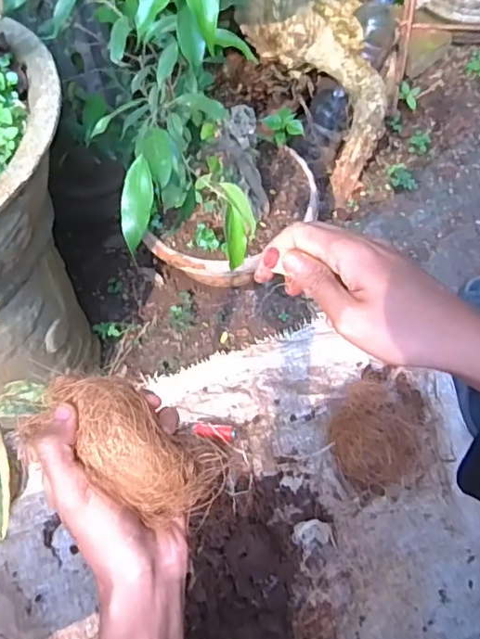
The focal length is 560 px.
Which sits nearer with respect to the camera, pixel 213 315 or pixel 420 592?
pixel 420 592

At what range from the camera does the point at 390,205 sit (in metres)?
0.955

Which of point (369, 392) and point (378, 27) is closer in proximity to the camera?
point (369, 392)

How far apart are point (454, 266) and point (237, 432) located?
439mm

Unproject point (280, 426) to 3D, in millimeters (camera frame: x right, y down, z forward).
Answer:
(55, 144, 761)

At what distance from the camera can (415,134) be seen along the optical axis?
1050mm

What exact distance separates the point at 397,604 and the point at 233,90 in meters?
0.955

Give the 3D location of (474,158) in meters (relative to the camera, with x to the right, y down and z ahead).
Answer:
(0.419, -0.289, 0.987)

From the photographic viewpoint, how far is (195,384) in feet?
2.590

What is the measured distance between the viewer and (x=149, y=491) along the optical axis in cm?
31.2

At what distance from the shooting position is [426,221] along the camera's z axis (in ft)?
3.034

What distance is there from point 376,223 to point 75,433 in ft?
2.372

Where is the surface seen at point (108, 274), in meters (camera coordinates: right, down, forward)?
(-0.209, -0.073, 0.879)

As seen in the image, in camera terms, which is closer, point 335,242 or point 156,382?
point 335,242

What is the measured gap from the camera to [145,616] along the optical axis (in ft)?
1.026

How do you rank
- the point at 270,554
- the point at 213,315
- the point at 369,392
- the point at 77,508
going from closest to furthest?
the point at 77,508 → the point at 270,554 → the point at 369,392 → the point at 213,315

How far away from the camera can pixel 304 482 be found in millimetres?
720

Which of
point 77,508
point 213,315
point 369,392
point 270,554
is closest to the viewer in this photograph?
point 77,508

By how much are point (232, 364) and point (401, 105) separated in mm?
662

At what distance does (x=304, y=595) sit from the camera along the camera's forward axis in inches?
25.57

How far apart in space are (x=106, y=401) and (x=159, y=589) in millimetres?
110

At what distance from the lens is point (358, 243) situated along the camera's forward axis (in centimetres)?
32.0

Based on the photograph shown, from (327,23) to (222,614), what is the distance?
872mm
